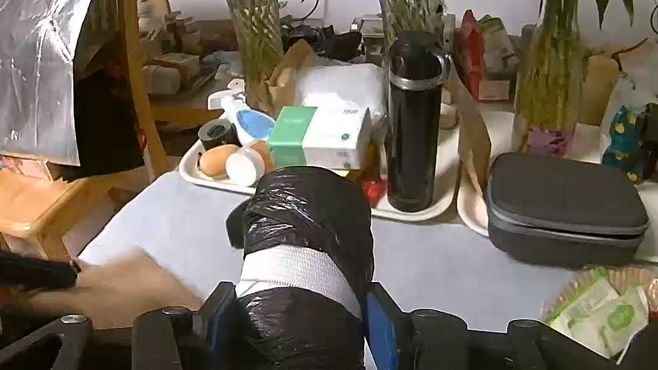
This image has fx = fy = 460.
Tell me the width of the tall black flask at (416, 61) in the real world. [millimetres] Just about 60 mm.
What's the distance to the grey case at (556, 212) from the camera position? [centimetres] That's 46.2 cm.
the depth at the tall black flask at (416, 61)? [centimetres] Its depth is about 47.6 cm.
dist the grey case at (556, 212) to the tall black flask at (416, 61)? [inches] I get 9.1 in.
